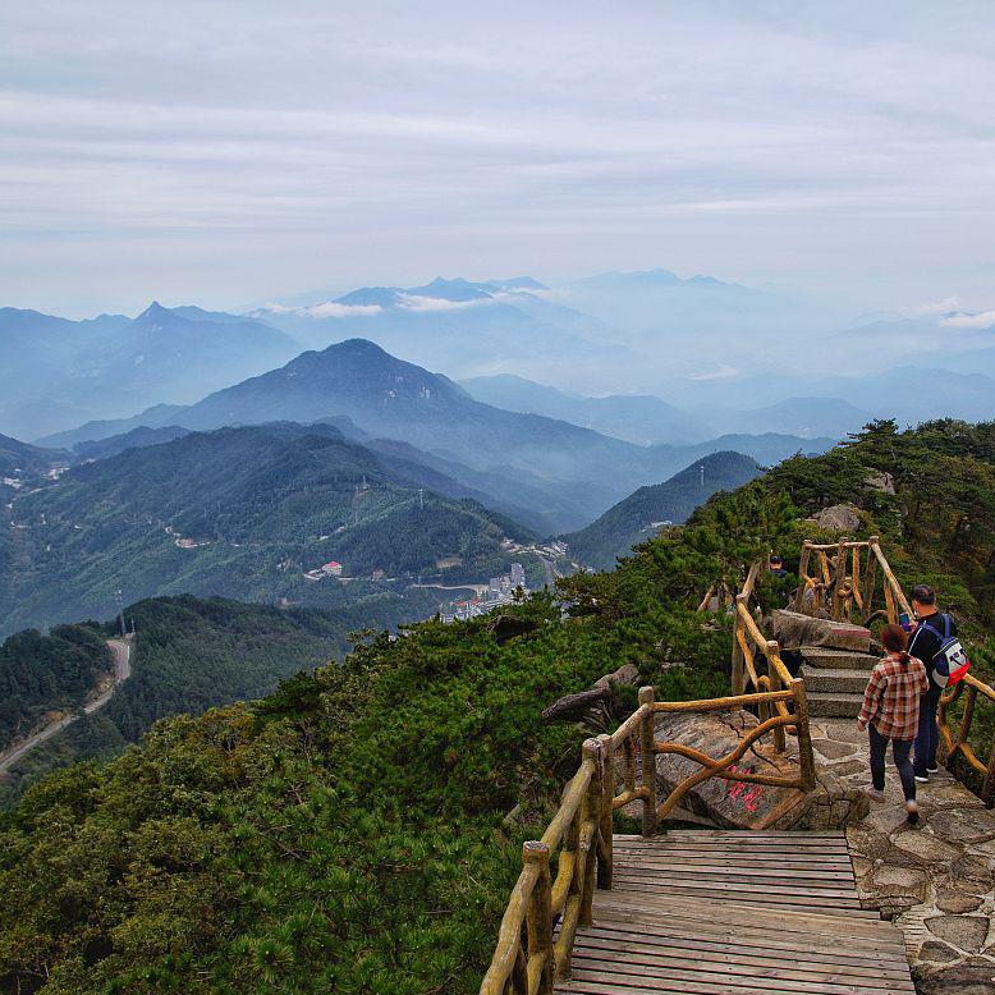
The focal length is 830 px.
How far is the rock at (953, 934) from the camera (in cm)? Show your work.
Opposite edges: (925, 925), (987, 934)
Real size ≈ 39.5 cm
Size in the image = √((987 − 925)² + (934 − 925)²) = 63 px
Depth = focal length × real size ÷ size in the image = 830 × 39.5 ÷ 63 = 520.4 cm
